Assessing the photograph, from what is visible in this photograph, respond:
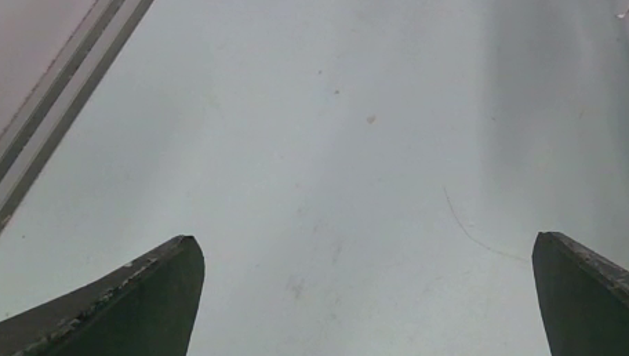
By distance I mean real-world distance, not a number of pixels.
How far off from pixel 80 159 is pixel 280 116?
0.404 feet

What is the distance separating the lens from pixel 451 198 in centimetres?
35.4

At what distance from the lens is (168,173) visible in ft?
1.21

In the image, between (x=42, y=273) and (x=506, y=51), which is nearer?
(x=42, y=273)

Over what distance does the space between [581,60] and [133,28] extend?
303 mm

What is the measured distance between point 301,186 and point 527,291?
0.15 meters

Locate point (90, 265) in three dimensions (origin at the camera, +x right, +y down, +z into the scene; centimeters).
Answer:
(-12.5, 4.9, 34.9)

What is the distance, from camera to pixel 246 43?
400 millimetres

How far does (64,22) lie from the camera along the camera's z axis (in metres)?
0.44

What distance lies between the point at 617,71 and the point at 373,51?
166 mm

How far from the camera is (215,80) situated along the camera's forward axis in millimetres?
390

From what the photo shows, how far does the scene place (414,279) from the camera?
13.28 inches

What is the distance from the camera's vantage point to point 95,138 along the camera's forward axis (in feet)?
1.24

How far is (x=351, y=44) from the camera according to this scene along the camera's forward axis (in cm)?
39.7

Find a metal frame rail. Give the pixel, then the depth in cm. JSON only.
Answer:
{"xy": [60, 106], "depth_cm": 41.6}

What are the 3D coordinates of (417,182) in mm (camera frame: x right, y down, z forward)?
(63, 3, 359)

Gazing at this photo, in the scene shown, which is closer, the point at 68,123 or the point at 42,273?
the point at 42,273

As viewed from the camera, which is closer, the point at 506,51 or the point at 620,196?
the point at 620,196
